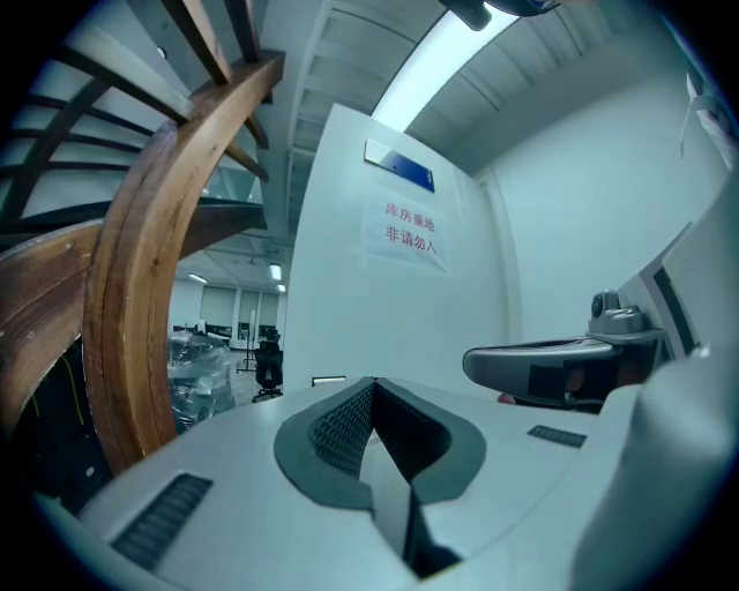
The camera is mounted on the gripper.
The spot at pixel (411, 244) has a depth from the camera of 47 cm.
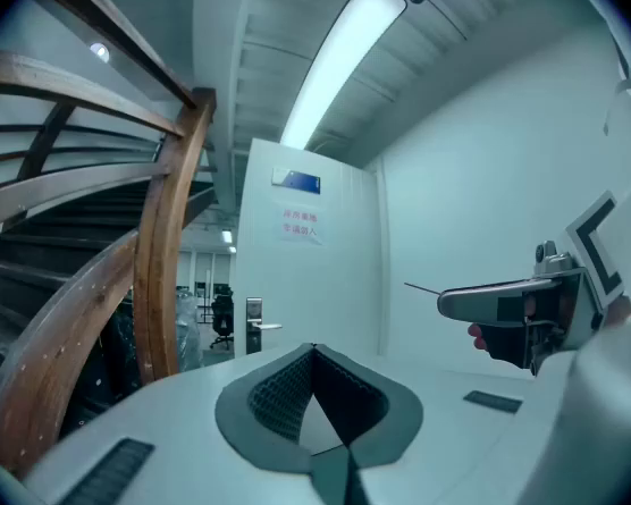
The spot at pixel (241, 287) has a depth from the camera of 72 cm.
